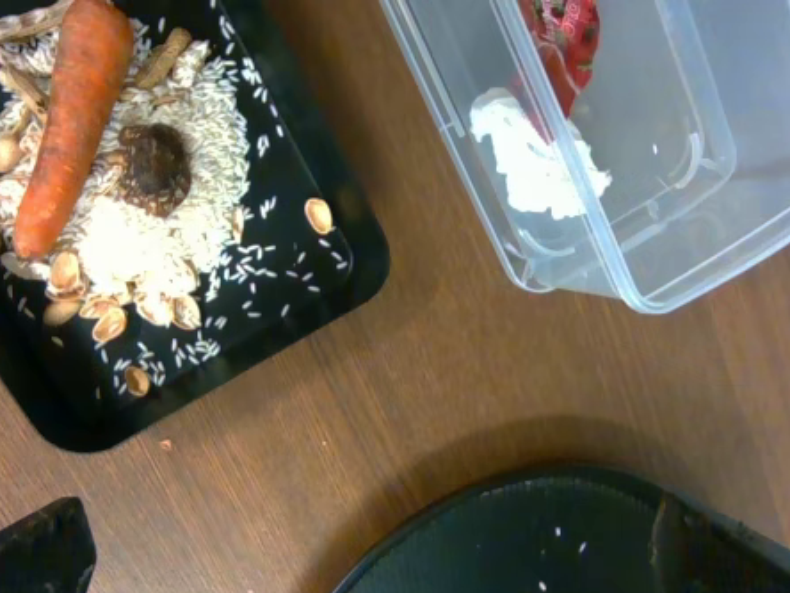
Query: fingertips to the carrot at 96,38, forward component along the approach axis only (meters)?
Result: 0.217 meters
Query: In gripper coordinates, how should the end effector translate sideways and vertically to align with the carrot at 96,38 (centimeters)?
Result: left by 12.6 centimeters and up by 7.3 centimeters
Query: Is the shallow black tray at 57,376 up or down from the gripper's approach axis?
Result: down
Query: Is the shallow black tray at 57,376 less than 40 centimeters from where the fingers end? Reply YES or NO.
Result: YES
